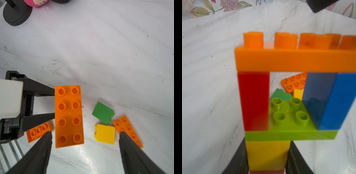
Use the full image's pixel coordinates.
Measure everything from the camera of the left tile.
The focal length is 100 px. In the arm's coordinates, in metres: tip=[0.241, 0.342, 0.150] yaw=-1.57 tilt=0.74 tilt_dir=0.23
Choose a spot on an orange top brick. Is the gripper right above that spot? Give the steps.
Orange top brick: at (68, 115)
Spot straight below the gripper: (97, 122)
Offset right in the image: about -0.021 m
Offset up in the image: about 0.019 m
Image right, in the arm's axes = (cos(yaw), sin(yaw)) = (cos(-1.57), sin(-1.57)) = (0.001, -1.000)
Image up, in the arm's axes = (-sin(yaw), cos(yaw)) = (1.000, 0.001)
Move = offset right * image right + offset up * image up = -0.021 * (0.001, -1.000) + 0.019 * (1.000, 0.001) = (0.019, 0.021) m
New position = tip + move = (0.241, 0.342) + (0.019, 0.021) = (0.260, 0.363) m
Length of the move = sqrt(0.019^2 + 0.021^2) = 0.028 m
Lined up (within 0.02 m)? 0.028 >= 0.02, so no
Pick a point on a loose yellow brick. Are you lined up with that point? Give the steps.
Loose yellow brick: at (105, 134)
Spot straight below the gripper: (97, 122)
Offset right in the image: about 0.016 m
Offset up in the image: about -0.020 m
Image right, in the arm's axes = (cos(yaw), sin(yaw)) = (cos(-1.57), sin(-1.57)) = (0.001, -1.000)
Image up, in the arm's axes = (-sin(yaw), cos(yaw)) = (1.000, 0.001)
Move = offset right * image right + offset up * image up = 0.016 * (0.001, -1.000) + (-0.020) * (1.000, 0.001) = (-0.020, -0.016) m
New position = tip + move = (0.241, 0.342) + (-0.020, -0.016) = (0.221, 0.326) m
Length of the move = sqrt((-0.020)^2 + (-0.016)^2) = 0.026 m
Lined up (within 0.02 m)? 0.026 >= 0.02, so no
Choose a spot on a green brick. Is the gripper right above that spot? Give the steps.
Green brick: at (102, 111)
Spot straight below the gripper: (97, 122)
Offset right in the image: about 0.013 m
Offset up in the image: about 0.022 m
Image right, in the arm's axes = (cos(yaw), sin(yaw)) = (cos(-1.57), sin(-1.57)) = (0.001, -1.000)
Image up, in the arm's axes = (-sin(yaw), cos(yaw)) = (1.000, 0.001)
Move = offset right * image right + offset up * image up = 0.013 * (0.001, -1.000) + 0.022 * (1.000, 0.001) = (0.022, -0.013) m
New position = tip + move = (0.241, 0.342) + (0.022, -0.013) = (0.263, 0.329) m
Length of the move = sqrt(0.022^2 + (-0.013)^2) = 0.026 m
Lined up (within 0.02 m)? 0.026 >= 0.02, so no
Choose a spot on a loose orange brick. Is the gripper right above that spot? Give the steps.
Loose orange brick: at (125, 125)
Spot straight below the gripper: (97, 122)
Offset right in the image: about 0.059 m
Offset up in the image: about -0.003 m
Image right, in the arm's axes = (cos(yaw), sin(yaw)) = (cos(-1.57), sin(-1.57)) = (0.001, -1.000)
Image up, in the arm's axes = (-sin(yaw), cos(yaw)) = (1.000, 0.001)
Move = offset right * image right + offset up * image up = 0.059 * (0.001, -1.000) + (-0.003) * (1.000, 0.001) = (-0.003, -0.059) m
New position = tip + move = (0.241, 0.342) + (-0.003, -0.059) = (0.238, 0.283) m
Length of the move = sqrt((-0.003)^2 + (-0.059)^2) = 0.059 m
Lined up (within 0.02 m)? 0.059 >= 0.02, so no
